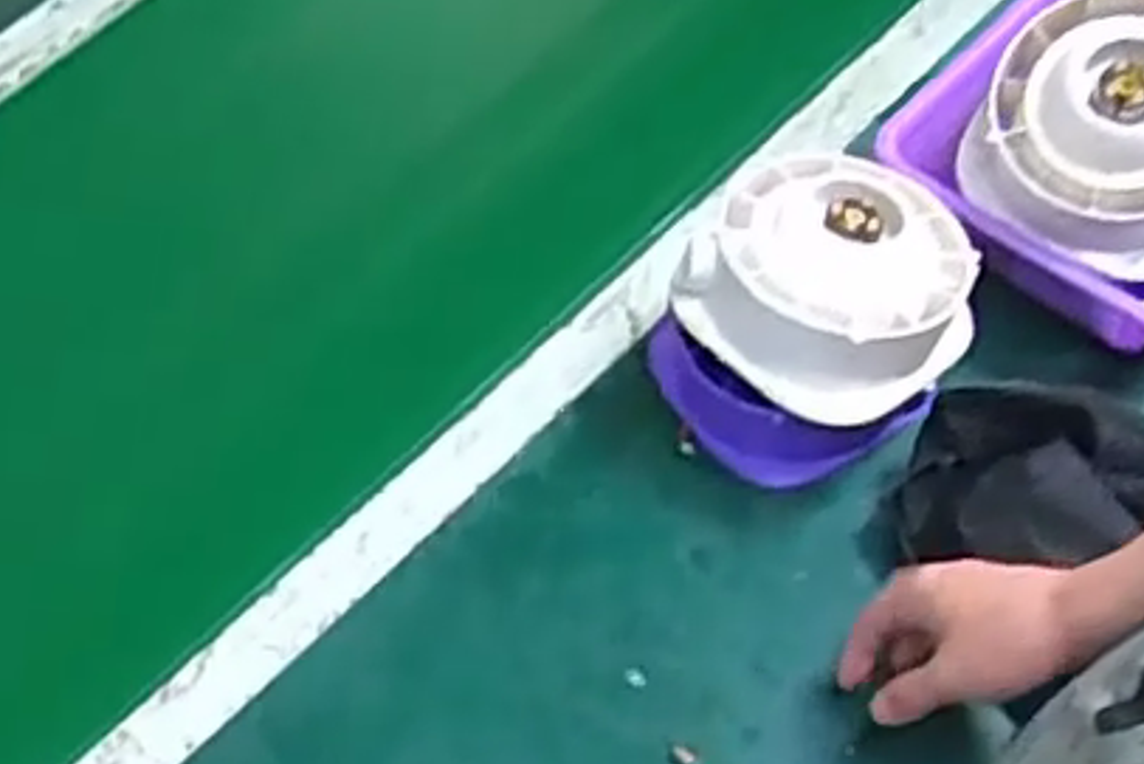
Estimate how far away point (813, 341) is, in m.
0.767
